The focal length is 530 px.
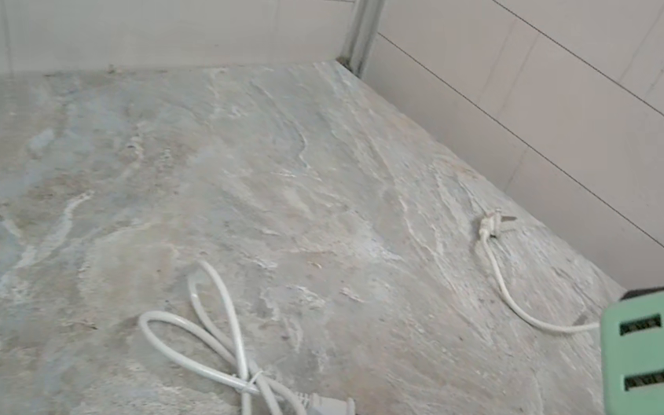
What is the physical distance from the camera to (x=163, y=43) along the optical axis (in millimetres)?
678

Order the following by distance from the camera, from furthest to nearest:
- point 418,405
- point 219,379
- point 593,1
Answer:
point 593,1 > point 418,405 > point 219,379

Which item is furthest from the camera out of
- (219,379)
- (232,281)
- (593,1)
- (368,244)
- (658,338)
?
(593,1)

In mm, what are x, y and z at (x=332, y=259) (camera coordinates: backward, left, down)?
(-482, -2, 47)

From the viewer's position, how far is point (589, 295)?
21.98 inches

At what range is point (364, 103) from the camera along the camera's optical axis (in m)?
0.760

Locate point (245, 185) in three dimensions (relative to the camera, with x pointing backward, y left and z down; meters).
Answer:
(-0.530, 0.077, -0.015)

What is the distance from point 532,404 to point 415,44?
57.1 centimetres

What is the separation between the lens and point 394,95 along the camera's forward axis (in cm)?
87.6

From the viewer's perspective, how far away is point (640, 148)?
626 millimetres

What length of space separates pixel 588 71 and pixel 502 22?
137 mm

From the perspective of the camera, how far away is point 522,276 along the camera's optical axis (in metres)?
0.548

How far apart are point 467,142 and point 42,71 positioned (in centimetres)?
52.0

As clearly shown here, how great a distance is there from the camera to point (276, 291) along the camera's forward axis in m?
0.431

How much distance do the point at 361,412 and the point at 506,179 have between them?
500 mm

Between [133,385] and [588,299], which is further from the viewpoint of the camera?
[588,299]

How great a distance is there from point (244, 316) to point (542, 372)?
0.867 ft

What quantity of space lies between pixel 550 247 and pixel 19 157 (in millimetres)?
531

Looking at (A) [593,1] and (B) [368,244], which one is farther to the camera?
(A) [593,1]

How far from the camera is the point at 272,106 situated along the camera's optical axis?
2.195 ft

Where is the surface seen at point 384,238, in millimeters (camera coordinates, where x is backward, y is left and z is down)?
(-529, -54, 31)

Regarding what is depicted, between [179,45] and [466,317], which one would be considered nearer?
[466,317]

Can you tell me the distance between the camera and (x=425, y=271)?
0.506 m
